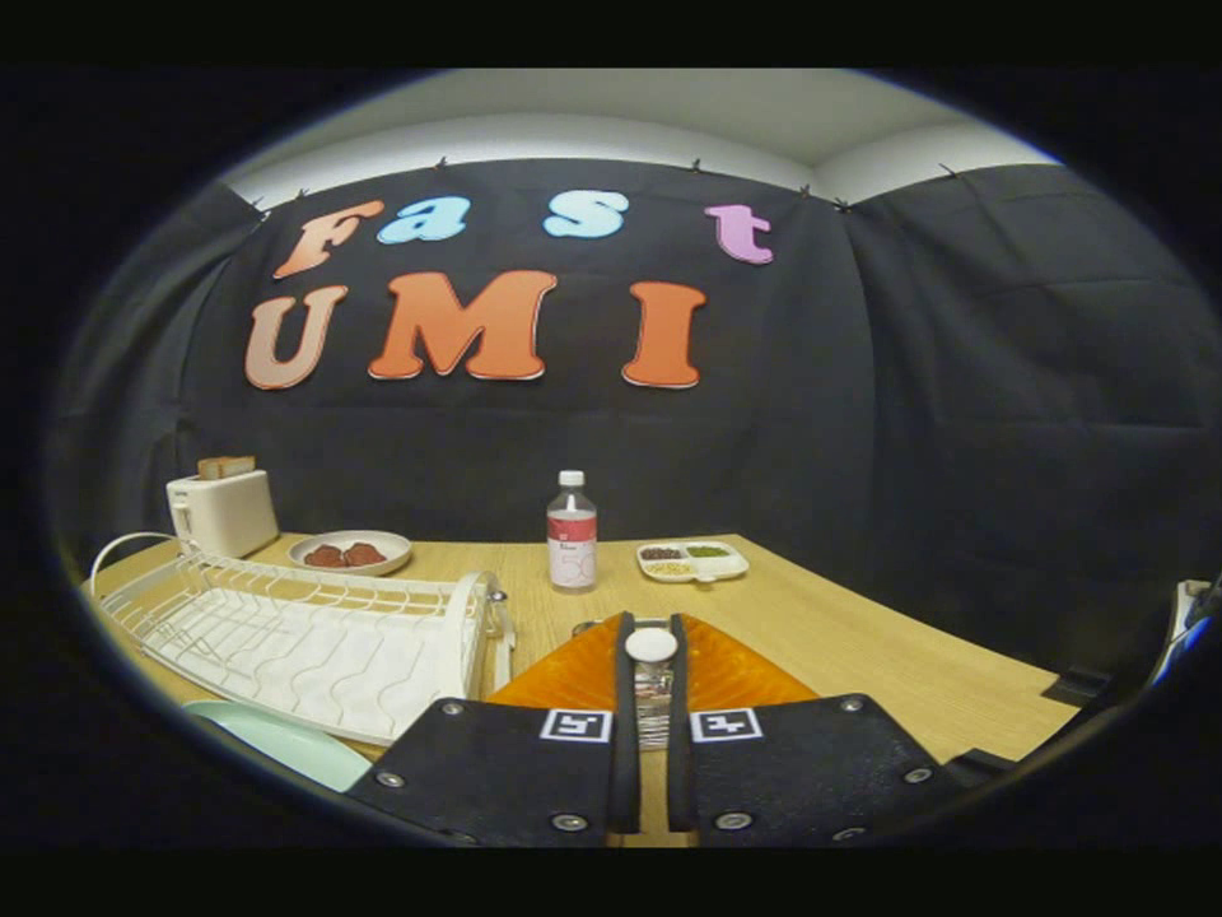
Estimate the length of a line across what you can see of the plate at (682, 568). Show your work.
Physical span ≈ 16.2 cm
Opposite edges: (638, 561), (746, 561)
Apparent span = 746 - 638 = 108 px
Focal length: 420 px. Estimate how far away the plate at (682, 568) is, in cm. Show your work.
Depth = focal length · physical span / apparent span = 420 · 16.2 / 108 = 63.0 cm
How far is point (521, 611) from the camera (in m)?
0.436
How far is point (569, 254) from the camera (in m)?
0.723
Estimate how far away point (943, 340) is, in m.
0.699
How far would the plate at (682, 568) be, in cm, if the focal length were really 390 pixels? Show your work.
Depth = focal length · physical span / apparent span = 390 · 16.2 / 108 = 58.5 cm
